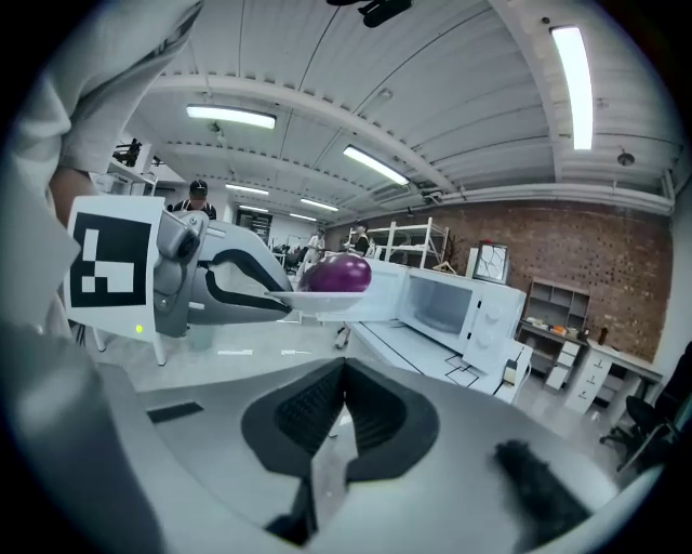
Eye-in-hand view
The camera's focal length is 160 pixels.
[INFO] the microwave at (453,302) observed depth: 0.7 m
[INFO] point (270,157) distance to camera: 2.7 m
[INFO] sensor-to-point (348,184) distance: 3.4 m
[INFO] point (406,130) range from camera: 1.6 m
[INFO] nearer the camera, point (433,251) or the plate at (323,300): the plate at (323,300)
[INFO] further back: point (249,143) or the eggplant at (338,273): point (249,143)
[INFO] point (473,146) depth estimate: 1.5 m
